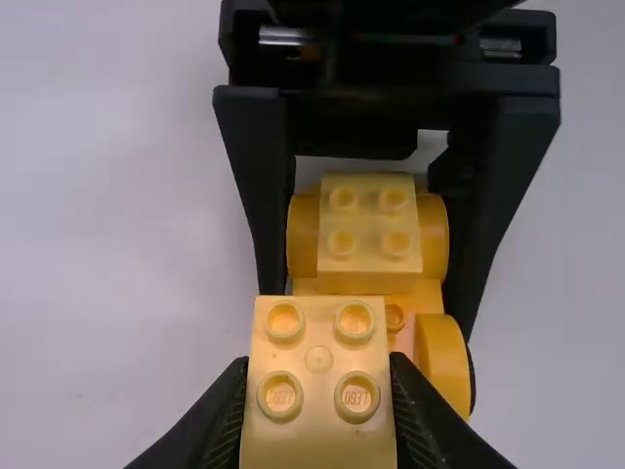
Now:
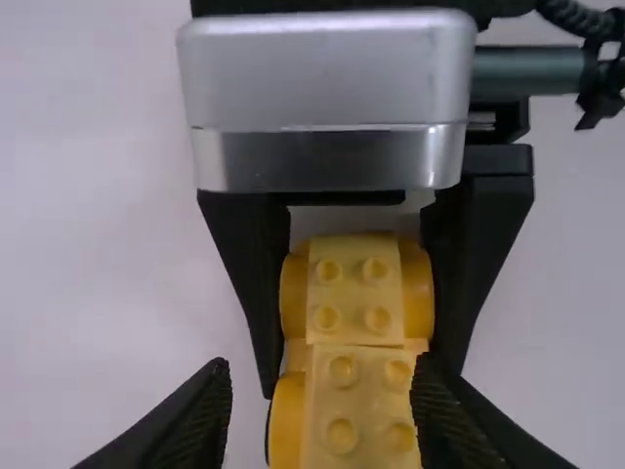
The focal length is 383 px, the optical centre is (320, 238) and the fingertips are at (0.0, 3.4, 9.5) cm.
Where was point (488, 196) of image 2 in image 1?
[514, 117]
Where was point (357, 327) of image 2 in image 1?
[374, 253]
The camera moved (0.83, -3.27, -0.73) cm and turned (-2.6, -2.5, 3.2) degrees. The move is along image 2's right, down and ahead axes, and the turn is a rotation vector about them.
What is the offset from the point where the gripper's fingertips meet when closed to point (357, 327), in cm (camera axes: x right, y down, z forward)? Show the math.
Same point in image 1: (374, 253)
Lens distortion: small
Corrected for the turn = (374, 253) rotated by (2.6, 2.5, -3.2) degrees = (391, 232)
Shift in y = 232 − 327 = -95 px
Pixels from centre = 232 − 238 = -6 px
Depth = (focal length × move down − pixels from centre × move ahead) ÷ shift = (383 × (-3.27) − (-6) × (-0.73)) ÷ (-95) = (-1252.41 − 4.38) ÷ (-95) = -1256.79 ÷ (-95) = 13.2 cm
Right of the camera = (x − centre x) × depth ÷ focal length = (357 − 320) × 13.2 ÷ 383 = 1.3 cm
Down from the camera = (y − centre y) × depth ÷ focal length = (327 − 238) × 13.2 ÷ 383 = 3.1 cm
From the fingertips = (right, down, depth) − fingertips = (1.3, 3.1, 13.2) − (0.0, 3.4, 9.5) = (1.3, -0.3, 3.7) cm
Would the fingertips close on that exact spot? no
